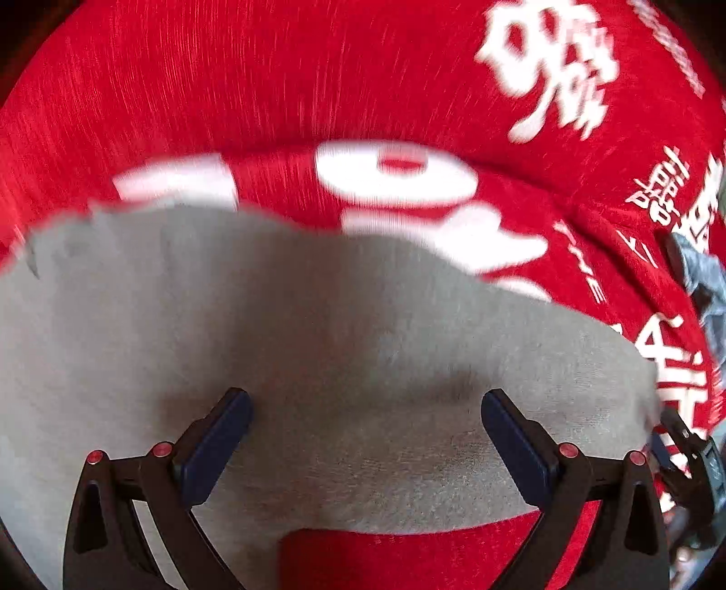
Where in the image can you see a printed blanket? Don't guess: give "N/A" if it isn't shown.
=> column 226, row 91
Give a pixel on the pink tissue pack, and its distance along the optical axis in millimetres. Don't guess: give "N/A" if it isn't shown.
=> N/A
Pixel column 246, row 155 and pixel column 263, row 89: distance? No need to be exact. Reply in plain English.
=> From pixel column 246, row 155 to pixel column 263, row 89 it is 53 mm.
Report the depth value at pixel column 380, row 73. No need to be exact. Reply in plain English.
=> From where the picture was taken, pixel column 380, row 73 is about 130 mm away.
